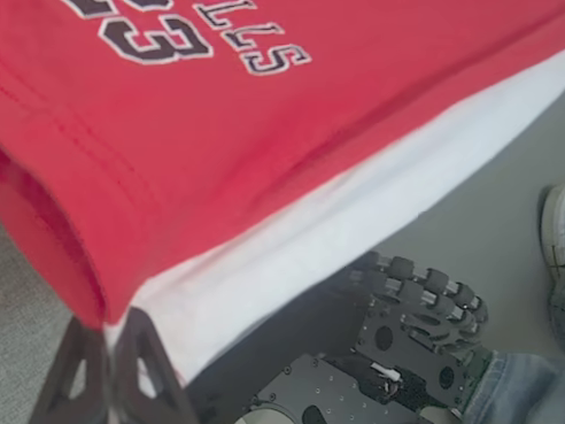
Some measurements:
Query: How far does the point at (x=456, y=18) lie from the point of view of this shot? Tell me briefly.
Result: The point at (x=456, y=18) sits about 0.226 m away.
Query: Which one is more in the foreground, the point at (x=556, y=217) or the point at (x=47, y=123)? Tell me briefly.
Result: The nearer one is the point at (x=47, y=123).
Query: From the camera's viewpoint, is the point at (x=60, y=94) closer in than the point at (x=17, y=288)? Reply YES or NO.
Result: YES.
Query: In this picture, how far from the camera is the point at (x=59, y=53)? Tell me briefly.
Result: The camera is 0.145 m from the point at (x=59, y=53).
